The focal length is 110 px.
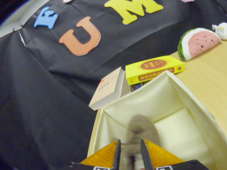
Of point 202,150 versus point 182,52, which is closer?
point 202,150

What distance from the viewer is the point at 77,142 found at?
0.765 metres

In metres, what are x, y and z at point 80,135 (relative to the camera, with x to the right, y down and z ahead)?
(-0.325, 0.514, 0.825)

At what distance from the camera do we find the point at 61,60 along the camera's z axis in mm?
837

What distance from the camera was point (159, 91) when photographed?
22.0 centimetres

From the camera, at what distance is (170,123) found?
0.778 ft

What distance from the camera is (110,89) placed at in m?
0.488

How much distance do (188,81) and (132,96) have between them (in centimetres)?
27.3

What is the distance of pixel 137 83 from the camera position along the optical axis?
48.4 centimetres

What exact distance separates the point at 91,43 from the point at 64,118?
736 millimetres

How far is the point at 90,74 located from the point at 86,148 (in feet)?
2.575

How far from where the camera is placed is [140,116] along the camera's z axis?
0.254m

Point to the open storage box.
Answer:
(214, 138)

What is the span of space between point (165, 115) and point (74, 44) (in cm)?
84.4

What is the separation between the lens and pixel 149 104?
0.240 meters

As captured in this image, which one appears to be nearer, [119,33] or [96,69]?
[119,33]

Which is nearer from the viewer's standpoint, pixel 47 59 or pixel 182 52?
pixel 182 52

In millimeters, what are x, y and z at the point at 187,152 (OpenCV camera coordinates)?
(153, 170, 136)
